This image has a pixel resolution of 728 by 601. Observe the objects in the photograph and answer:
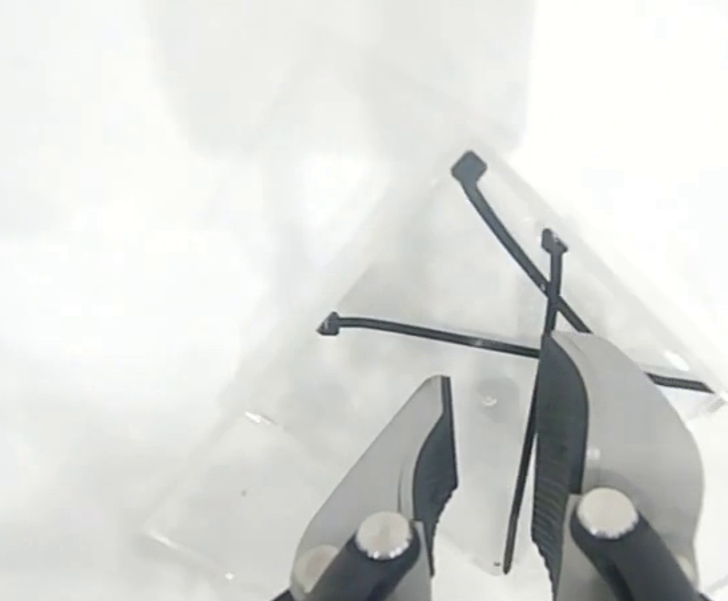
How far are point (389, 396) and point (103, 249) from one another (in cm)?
6.9

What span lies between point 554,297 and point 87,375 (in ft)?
0.367

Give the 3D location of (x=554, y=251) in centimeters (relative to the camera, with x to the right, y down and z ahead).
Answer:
(4.1, -1.0, 12.3)

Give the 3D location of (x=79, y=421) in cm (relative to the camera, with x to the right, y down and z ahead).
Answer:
(-6.8, 3.2, 16.3)

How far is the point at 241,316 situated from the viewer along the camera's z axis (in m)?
0.143

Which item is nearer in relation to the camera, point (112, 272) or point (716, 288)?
point (716, 288)

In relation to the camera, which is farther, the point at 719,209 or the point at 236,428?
the point at 236,428

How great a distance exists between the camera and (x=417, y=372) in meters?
0.140

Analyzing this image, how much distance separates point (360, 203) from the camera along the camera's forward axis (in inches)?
5.06

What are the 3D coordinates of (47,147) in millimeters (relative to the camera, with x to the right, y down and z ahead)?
(-59, -28, 139)

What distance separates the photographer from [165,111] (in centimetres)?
13.1

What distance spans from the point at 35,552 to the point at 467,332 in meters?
0.141

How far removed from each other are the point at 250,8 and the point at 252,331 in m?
0.064

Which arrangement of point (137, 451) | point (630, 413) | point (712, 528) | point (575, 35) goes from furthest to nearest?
point (137, 451), point (712, 528), point (575, 35), point (630, 413)

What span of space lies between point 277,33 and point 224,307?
57 millimetres

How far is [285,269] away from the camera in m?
0.137

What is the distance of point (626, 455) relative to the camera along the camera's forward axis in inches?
3.24

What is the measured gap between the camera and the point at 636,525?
0.074 meters

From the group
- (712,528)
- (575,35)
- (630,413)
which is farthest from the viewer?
(712,528)

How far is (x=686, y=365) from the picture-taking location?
0.125m

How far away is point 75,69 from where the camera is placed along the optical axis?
0.132 meters

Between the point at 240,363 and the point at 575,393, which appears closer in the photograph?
the point at 575,393

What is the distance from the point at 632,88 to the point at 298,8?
63mm
